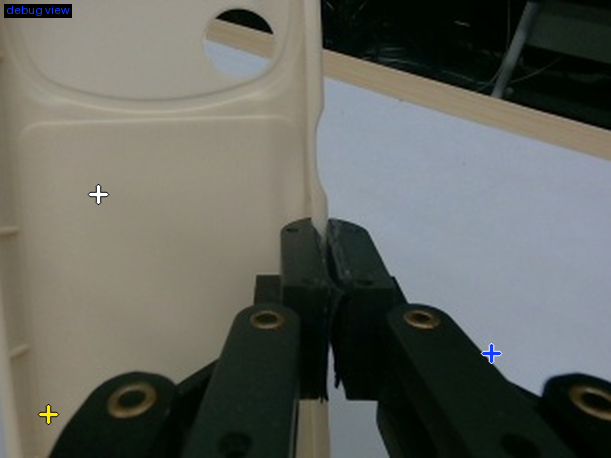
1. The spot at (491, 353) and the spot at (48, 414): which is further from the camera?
the spot at (491, 353)
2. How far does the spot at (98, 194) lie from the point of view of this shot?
95 millimetres
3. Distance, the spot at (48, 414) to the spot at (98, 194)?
56 millimetres
